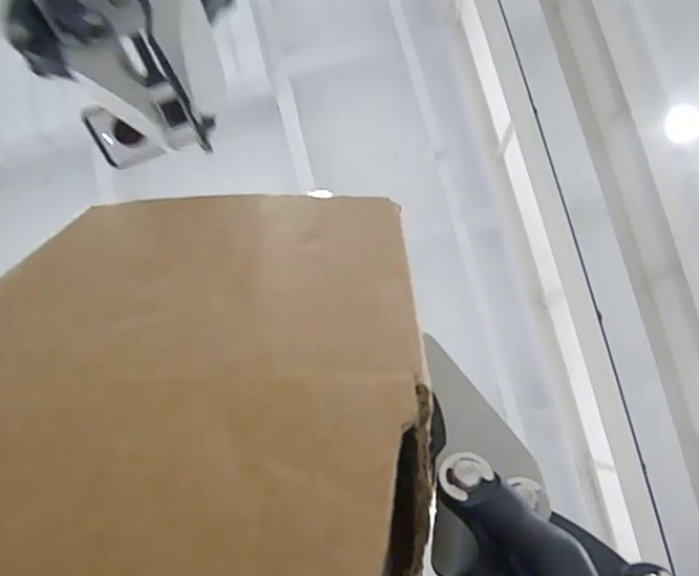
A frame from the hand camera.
lens-to-pixel [590, 112] distance (m) = 6.13
measured depth of pixel [383, 178] (m) = 7.54
distant one of pixel [592, 432], pixel [492, 297] = pixel [492, 297]
